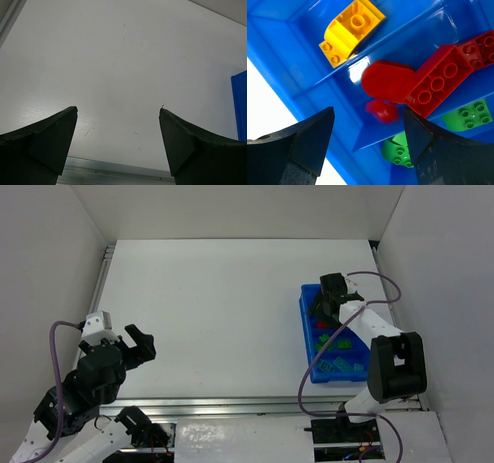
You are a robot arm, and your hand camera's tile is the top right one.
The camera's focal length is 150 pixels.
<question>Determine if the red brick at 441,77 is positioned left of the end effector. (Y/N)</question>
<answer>N</answer>
